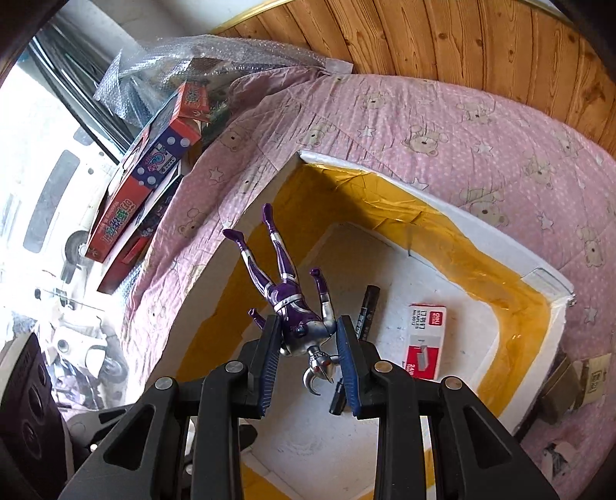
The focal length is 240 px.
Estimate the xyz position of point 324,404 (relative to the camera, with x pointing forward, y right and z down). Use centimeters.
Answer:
(21.2, 1.7, 14.9)

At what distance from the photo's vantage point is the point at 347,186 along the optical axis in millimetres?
182

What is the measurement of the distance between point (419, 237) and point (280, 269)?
11.5 cm

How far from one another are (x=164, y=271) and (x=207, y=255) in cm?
12.4

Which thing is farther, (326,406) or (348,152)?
(348,152)

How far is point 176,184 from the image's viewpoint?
35.2 centimetres

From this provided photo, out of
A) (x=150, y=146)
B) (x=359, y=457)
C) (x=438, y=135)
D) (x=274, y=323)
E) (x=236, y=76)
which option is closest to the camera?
(x=274, y=323)

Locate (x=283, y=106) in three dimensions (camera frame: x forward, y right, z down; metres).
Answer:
(0.406, -0.051, -0.314)

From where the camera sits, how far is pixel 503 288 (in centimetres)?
13.2

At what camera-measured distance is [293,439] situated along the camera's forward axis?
0.681 feet

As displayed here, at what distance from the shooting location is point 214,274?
18.3 centimetres

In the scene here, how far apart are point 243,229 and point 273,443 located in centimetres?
24.0

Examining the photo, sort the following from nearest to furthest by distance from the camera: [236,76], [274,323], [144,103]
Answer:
1. [274,323]
2. [236,76]
3. [144,103]

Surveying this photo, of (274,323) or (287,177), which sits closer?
(274,323)

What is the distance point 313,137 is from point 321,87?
0.523 feet

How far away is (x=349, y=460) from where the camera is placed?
17.8 centimetres

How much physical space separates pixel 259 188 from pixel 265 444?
361 mm

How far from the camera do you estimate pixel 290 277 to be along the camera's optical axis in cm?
13.4

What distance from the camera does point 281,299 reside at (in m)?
0.126

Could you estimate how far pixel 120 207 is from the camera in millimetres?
388

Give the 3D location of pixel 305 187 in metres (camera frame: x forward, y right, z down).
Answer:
(0.202, -0.002, -0.064)

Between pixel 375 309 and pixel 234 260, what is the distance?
0.468 feet
